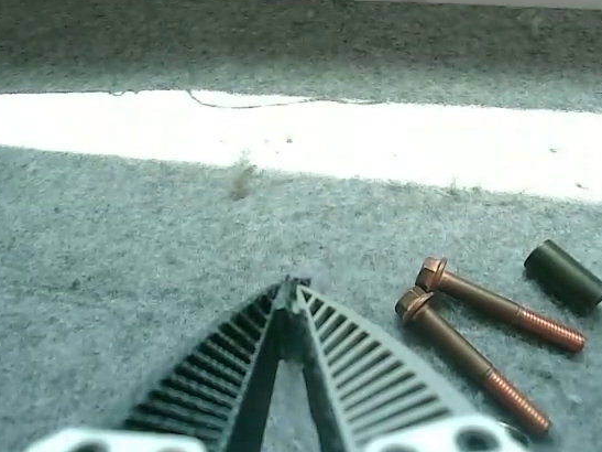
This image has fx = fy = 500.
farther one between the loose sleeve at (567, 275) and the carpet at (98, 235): The carpet.
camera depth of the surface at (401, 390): 8.9 cm.
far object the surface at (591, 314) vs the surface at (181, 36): The surface at (181, 36).
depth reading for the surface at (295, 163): 29.1 cm.
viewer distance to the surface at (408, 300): 21.6 cm.
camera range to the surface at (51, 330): 23.0 cm.
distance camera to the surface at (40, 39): 38.6 cm.
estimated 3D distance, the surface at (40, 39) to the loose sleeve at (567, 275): 39.6 cm.
